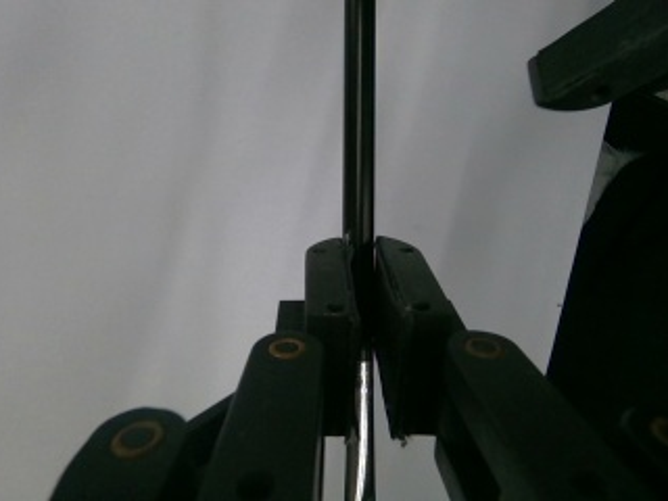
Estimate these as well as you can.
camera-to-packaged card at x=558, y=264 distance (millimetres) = no packaged card visible
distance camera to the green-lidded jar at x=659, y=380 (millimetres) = can't see any green-lidded jar
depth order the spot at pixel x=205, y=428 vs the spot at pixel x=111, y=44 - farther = spot at pixel x=111, y=44
